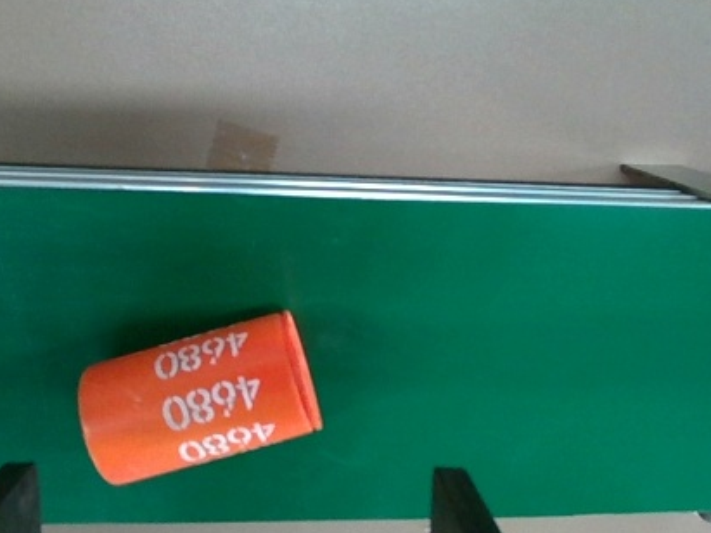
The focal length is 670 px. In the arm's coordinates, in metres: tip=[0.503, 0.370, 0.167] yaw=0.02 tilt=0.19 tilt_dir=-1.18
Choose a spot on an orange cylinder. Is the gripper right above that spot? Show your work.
Orange cylinder: at (199, 397)
Where the gripper would land: (238, 350)
Offset right in the image ≈ -0.014 m
Offset up in the image ≈ -0.014 m
Image right, in the arm's axes = (cos(yaw), sin(yaw)) = (cos(0.02), sin(0.02)) = (1.000, 0.020)
Image up, in the arm's axes = (-sin(yaw), cos(yaw)) = (-0.020, 1.000)
Move = offset right · image right + offset up · image up = -0.014 · (1.000, 0.020) + (-0.014) · (-0.020, 1.000) = (-0.014, -0.014) m
Target = tip + move = (0.503, 0.370) + (-0.014, -0.014) = (0.489, 0.356) m
Distance to move = √((-0.014)² + (-0.014)²) = 0.01980 m
Lined up (within 0.02 m)? 0.01980 < 0.02, so yes
